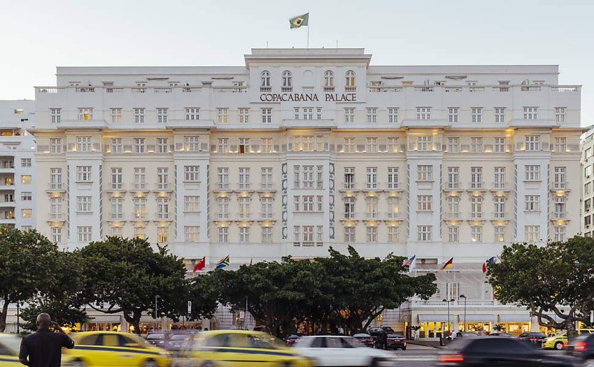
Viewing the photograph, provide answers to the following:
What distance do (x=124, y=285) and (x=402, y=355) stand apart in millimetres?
30416

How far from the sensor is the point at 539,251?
204 feet

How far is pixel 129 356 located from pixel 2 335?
502 cm

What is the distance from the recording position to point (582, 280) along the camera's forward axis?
61.1m

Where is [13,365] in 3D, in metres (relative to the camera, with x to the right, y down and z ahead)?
(-8.18, 5.25, 21.56)

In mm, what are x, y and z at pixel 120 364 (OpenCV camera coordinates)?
(-6148, 6320, 26125)

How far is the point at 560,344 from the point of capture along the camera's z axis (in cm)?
5350

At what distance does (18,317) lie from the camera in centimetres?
6412

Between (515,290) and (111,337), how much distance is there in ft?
140

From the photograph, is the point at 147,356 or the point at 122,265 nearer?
the point at 147,356

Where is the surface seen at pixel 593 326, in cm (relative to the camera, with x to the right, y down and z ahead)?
(2669, 1289, 6744)

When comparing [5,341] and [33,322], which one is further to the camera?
[33,322]

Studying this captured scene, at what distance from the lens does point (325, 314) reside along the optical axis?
6931cm

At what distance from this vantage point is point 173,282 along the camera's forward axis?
232 ft

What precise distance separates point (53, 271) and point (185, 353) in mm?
31776

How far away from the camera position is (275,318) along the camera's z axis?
6838 cm

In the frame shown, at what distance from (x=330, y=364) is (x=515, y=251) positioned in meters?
47.0

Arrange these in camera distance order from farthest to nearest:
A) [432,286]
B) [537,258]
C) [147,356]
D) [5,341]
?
[432,286] > [537,258] > [147,356] > [5,341]

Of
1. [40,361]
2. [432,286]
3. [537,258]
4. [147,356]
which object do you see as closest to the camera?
[40,361]

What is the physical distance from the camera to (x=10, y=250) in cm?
5156

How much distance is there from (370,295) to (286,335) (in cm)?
833

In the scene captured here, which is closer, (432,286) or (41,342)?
(41,342)

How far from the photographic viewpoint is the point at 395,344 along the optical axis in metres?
55.7
